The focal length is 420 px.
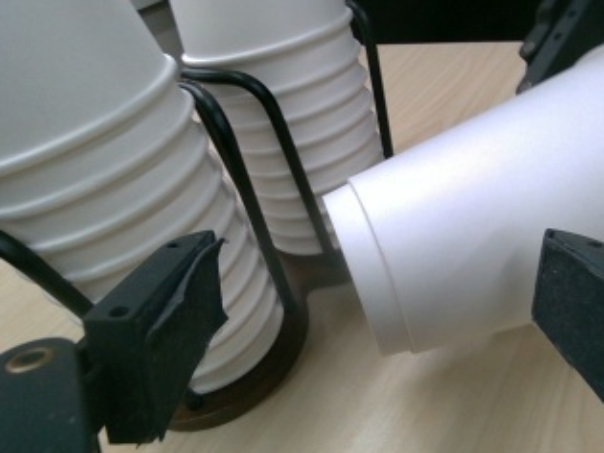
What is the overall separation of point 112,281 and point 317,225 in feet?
0.35

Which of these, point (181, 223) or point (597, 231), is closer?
point (597, 231)

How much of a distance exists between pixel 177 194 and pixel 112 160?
0.03 metres

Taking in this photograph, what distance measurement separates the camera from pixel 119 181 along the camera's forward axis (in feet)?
0.45

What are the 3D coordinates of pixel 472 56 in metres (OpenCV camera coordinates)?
(0.194, -0.193, 0.456)

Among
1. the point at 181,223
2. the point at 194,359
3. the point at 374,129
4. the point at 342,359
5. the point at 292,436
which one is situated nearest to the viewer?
the point at 194,359

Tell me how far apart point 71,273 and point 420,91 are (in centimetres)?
37.5

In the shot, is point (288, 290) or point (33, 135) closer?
point (33, 135)

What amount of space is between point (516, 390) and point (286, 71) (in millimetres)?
171

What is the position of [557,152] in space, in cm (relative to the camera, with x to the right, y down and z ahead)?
(7.2, -2.1, 11.2)

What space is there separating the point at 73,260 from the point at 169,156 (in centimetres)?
4.6

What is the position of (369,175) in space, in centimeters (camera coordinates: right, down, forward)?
(2.2, -1.6, 13.3)

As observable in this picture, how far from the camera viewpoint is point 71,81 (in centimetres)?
12.3

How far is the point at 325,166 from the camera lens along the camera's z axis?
213 millimetres

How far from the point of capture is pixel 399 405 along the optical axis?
0.18m

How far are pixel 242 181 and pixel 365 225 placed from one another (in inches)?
2.91

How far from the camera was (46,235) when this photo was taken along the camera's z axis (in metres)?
0.14

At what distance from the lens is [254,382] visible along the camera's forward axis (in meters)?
0.20

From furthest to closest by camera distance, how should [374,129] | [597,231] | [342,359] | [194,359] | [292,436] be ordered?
[374,129] → [342,359] → [292,436] → [597,231] → [194,359]

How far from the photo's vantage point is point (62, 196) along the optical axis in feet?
0.43

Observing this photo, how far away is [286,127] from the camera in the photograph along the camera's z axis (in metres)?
0.19

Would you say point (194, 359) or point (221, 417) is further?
point (221, 417)

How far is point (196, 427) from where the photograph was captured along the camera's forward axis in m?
0.20
